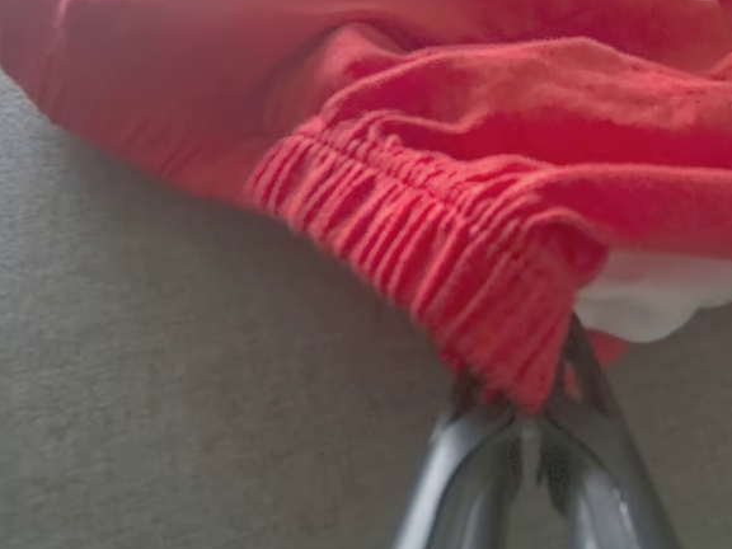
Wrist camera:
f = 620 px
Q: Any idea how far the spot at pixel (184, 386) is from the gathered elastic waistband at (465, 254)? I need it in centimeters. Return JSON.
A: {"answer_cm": 7.1}
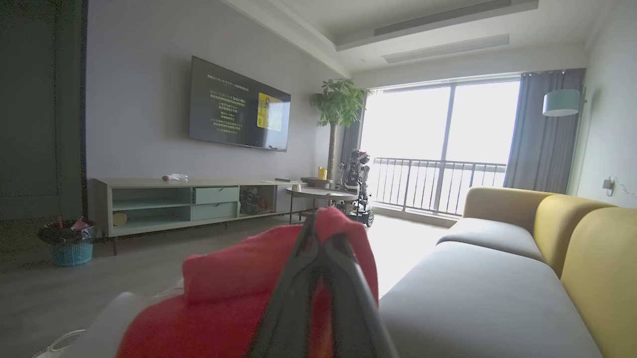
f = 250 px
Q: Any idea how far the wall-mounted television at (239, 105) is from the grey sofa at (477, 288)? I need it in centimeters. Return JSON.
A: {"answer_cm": 260.3}
